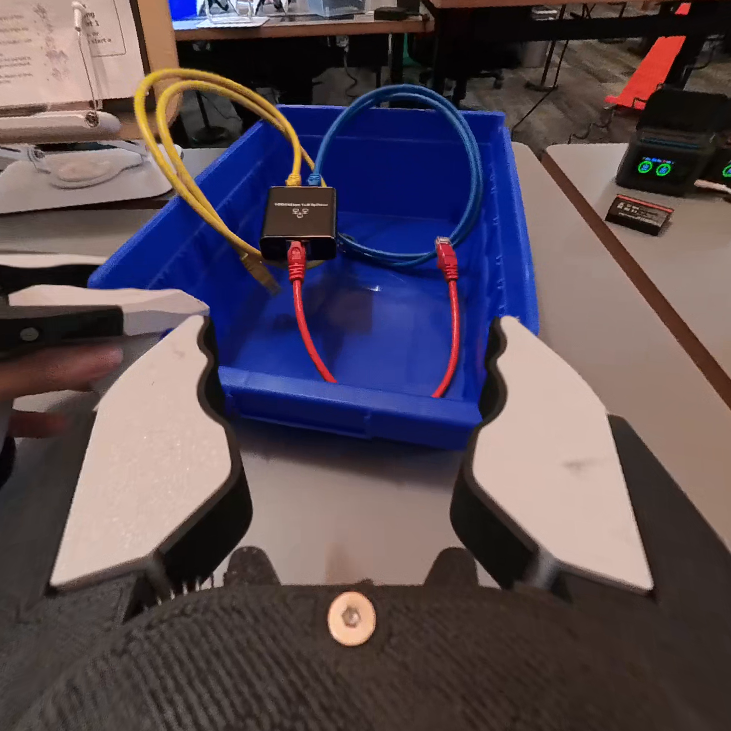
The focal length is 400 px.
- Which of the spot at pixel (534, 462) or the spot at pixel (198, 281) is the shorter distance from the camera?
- The spot at pixel (534, 462) is in front.
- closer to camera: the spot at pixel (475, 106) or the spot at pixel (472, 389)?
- It's the spot at pixel (472, 389).
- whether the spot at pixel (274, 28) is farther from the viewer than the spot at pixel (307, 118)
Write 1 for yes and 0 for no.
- 1
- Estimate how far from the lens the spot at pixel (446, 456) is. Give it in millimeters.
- 246 mm, roughly.
